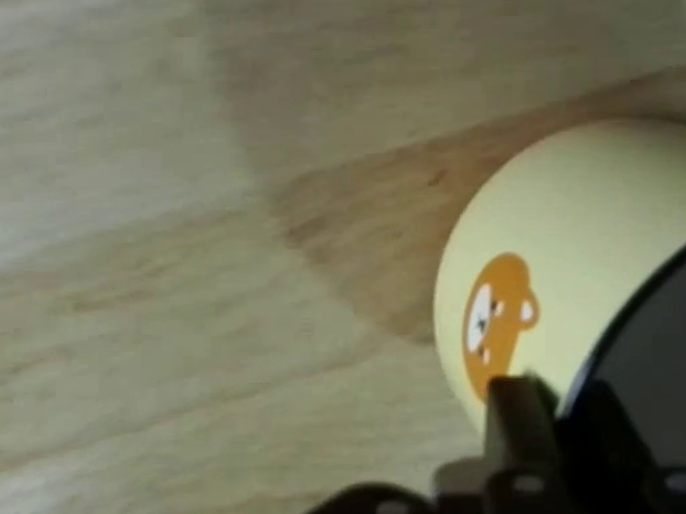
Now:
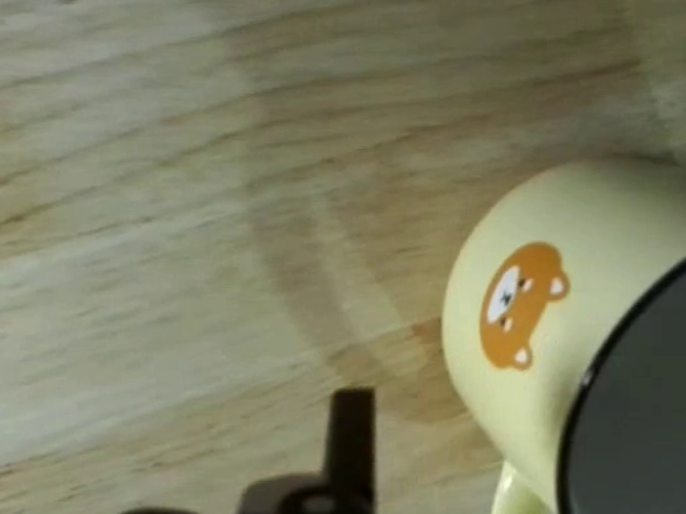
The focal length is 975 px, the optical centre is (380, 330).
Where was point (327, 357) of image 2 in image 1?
[290, 183]
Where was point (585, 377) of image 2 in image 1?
moved
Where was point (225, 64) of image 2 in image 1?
out of view
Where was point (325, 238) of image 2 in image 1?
[289, 28]
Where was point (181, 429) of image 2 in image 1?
[110, 263]
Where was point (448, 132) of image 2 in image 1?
out of view
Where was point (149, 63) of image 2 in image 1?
out of view
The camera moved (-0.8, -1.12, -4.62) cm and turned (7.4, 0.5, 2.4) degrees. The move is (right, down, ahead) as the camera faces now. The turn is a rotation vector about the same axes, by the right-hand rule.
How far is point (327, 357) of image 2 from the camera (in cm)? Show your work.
Match in image 1: (290, 183)
Lens distortion: small
Without the rotation = (290, 183) rotated by (-7.4, -0.5, -2.4) degrees = (279, 314)
Shift in x = 279 - 327 = -48 px
Pixels from centre = 279 - 380 = -101 px
Depth = (focal length * move right - pixels from centre * move ahead) / shift = (975 * (-0.8) - (-101) * (-4.62)) / (-48) = (-780 - 466.62) / (-48) = -1246.62 / (-48) = 26.0 cm
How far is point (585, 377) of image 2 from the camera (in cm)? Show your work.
Match in image 1: it moved, so can't triangulate
Depth by eye ~ 18.8 cm
